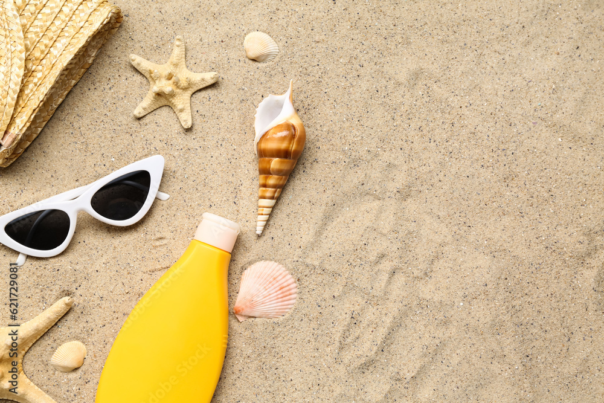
Compute the depth of the white bottle cap in camera coordinates.
(1) 22.3 cm
(2) 52.4 cm
(3) 34.2 cm
3
What's the distance from my viewpoint to the dark sunglasses lens at column 40, row 229?
(1) 34.7 cm
(2) 69.9 cm
(3) 17.2 cm
1
I'm wondering how far the spiral shell at column 276, row 148 is from the white bottle cap at column 217, row 231.
(1) 5.2 cm
(2) 7.6 cm
2
Camera distance of the spiral shell at column 276, row 148?
(1) 56.2 cm
(2) 34.4 cm
2
In this picture, how far from the camera is the spot at pixel column 571, row 263?
(1) 59.7 cm
(2) 36.8 cm
(3) 22.7 cm
2
How far is the spot at pixel column 118, row 206 from where the picture was taken?
(1) 72.3 cm
(2) 35.2 cm
(3) 50.4 cm
2
Estimate how far from the lens the spot at pixel column 265, row 190 is.
(1) 7.9 cm
(2) 35.4 cm
(3) 3.8 cm
(4) 16.8 cm
2
